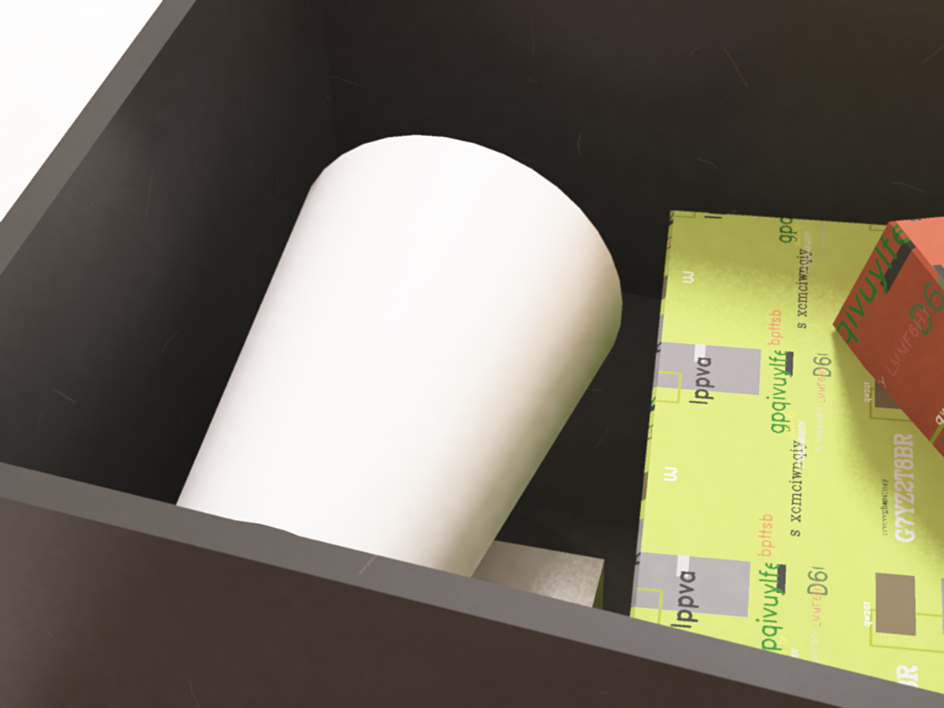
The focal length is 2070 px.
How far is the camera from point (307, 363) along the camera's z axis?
0.388 meters

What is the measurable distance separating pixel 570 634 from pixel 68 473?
0.461 feet

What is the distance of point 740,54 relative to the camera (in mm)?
463

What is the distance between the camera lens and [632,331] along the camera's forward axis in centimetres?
51.6

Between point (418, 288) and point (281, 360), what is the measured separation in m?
0.030

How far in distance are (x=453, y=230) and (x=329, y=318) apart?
32 millimetres

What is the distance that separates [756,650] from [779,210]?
20.6 centimetres

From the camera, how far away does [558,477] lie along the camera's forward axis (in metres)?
0.482

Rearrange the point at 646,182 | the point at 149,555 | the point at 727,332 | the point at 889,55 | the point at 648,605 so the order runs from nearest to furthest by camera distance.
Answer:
the point at 149,555 < the point at 648,605 < the point at 727,332 < the point at 889,55 < the point at 646,182

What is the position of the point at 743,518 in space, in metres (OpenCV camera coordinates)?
(0.050, 0.030, 0.380)

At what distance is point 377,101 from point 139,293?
10.8cm

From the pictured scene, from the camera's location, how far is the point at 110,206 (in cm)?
40.1

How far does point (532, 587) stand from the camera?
421 millimetres

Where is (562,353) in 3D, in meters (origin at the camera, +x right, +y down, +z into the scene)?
(0.018, 0.000, 0.415)

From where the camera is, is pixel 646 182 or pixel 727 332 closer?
pixel 727 332

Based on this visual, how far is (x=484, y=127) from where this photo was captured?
0.502 m

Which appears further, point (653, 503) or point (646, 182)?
point (646, 182)

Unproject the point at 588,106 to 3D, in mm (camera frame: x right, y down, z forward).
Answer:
(27, -58, 487)

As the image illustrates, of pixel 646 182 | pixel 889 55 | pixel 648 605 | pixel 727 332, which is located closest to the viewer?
pixel 648 605

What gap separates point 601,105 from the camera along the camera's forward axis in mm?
486

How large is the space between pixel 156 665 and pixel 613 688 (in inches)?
3.26

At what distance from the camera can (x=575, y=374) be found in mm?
422
